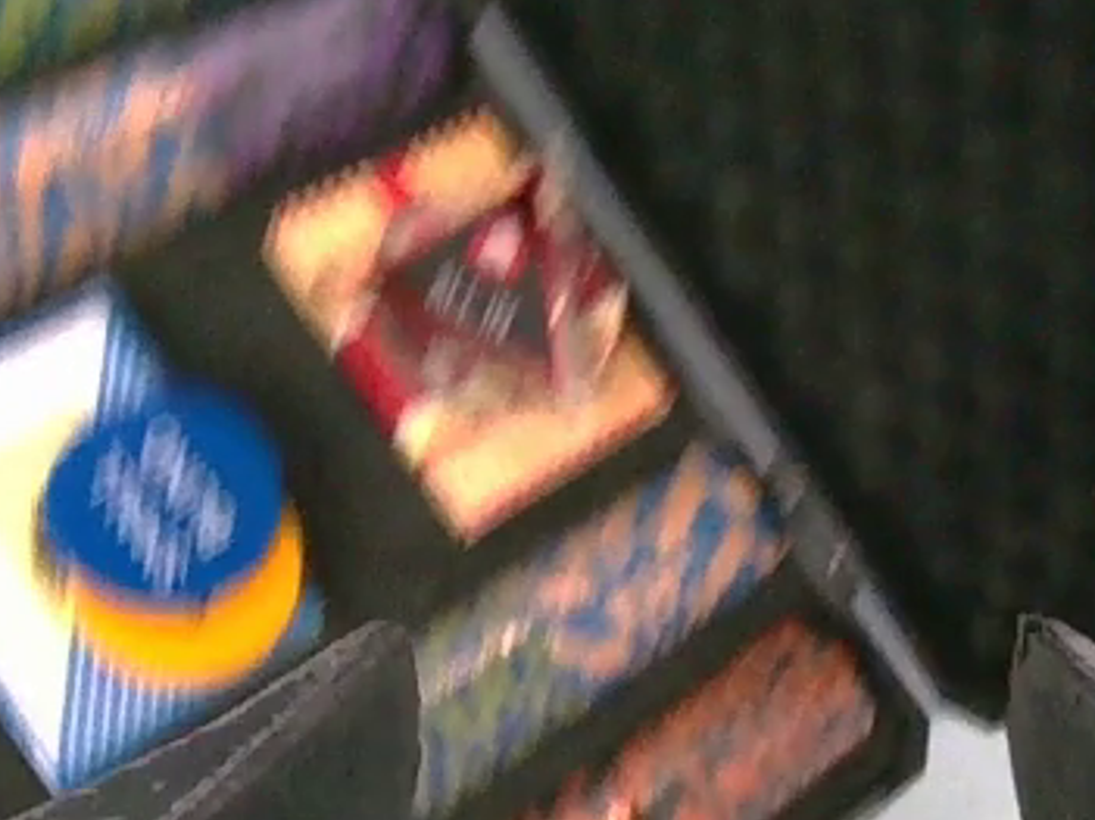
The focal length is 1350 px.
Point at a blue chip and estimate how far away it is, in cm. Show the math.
Location: (157, 519)
Endpoints: (67, 569), (267, 436)
Size in the image = √((267 − 67)² + (569 − 436)²) = 240 px
Actual size ≈ 5.1 cm
Depth = focal length × actual size ÷ size in the image = 1350 × 5.1 ÷ 240 = 28.7 cm
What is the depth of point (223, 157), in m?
0.32
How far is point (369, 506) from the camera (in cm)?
32.8
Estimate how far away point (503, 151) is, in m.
0.35
